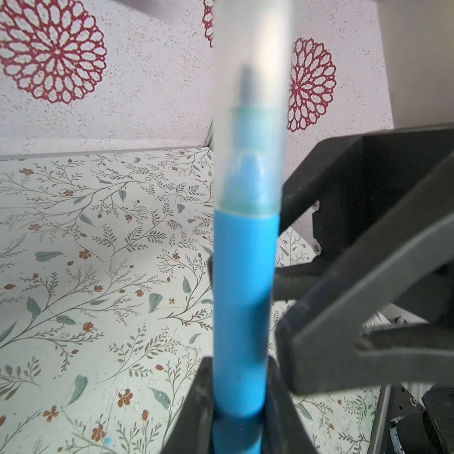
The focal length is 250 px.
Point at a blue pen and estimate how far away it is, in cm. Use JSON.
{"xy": [252, 24], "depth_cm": 4.4}
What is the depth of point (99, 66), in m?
0.501
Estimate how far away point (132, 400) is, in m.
0.293
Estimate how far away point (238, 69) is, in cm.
4.6
